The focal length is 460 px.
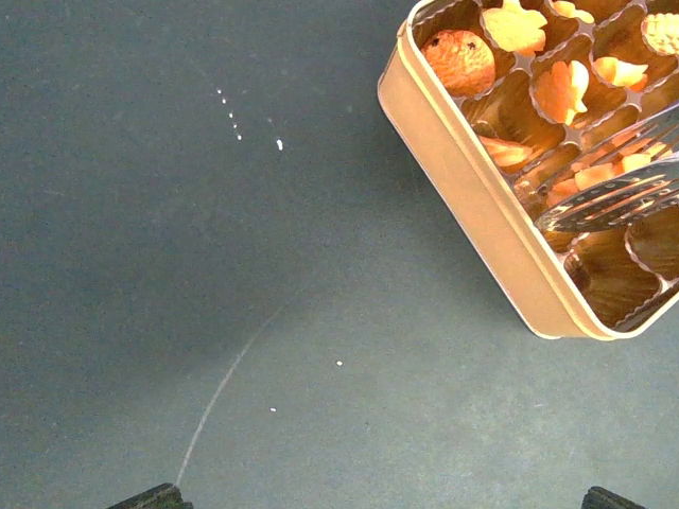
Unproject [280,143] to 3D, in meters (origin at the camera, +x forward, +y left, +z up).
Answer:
(0.244, 0.030, 0.058)

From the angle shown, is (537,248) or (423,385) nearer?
(537,248)

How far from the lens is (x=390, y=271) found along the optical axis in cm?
24.1

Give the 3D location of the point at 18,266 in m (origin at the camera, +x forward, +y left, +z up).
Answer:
(0.219, 0.143, -0.006)

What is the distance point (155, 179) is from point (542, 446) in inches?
9.52

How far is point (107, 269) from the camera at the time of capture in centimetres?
22.3

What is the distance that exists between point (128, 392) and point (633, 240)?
0.272 meters

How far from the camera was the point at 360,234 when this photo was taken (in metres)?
0.242

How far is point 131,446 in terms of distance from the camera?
212 mm

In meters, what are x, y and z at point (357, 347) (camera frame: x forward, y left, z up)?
(0.232, -0.009, -0.047)

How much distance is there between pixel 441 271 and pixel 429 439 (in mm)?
86

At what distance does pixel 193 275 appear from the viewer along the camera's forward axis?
228 millimetres

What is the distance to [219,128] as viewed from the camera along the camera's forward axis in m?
0.241

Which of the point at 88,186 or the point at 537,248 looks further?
the point at 88,186

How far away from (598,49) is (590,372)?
0.179 m

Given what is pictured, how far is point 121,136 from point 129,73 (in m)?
0.033

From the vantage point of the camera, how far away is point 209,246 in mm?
231

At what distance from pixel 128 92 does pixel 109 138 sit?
0.025m

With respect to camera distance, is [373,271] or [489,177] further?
[373,271]

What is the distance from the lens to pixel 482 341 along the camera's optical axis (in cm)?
24.1

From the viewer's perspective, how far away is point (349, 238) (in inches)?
9.49
